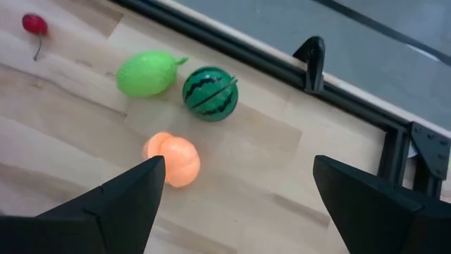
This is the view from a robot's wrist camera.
The width across the striped watermelon ball works out to 5.7 centimetres.
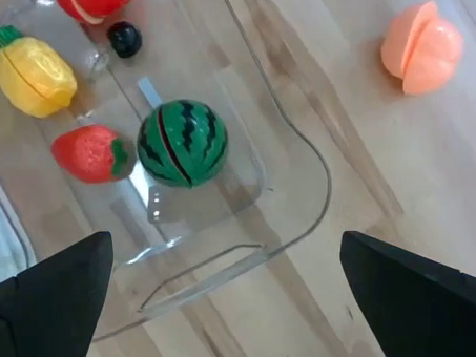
The width across the striped green ball works out to 5.8 centimetres.
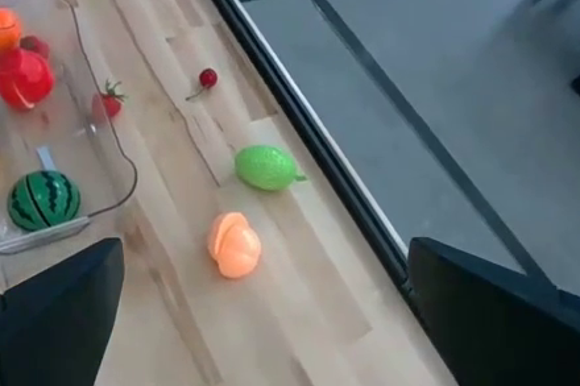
The width across the green fruit near 264,164 works out to 6.7 centimetres.
